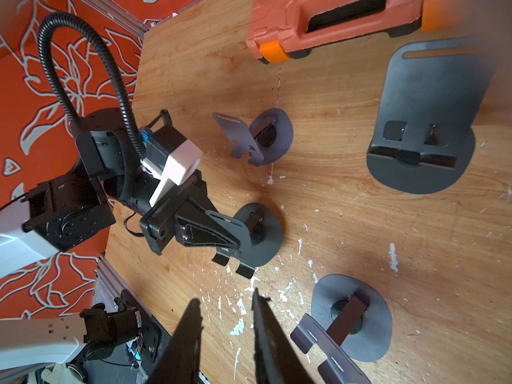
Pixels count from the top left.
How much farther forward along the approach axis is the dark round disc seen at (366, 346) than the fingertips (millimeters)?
80 mm
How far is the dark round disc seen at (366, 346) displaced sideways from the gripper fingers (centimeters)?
right 15.5 cm
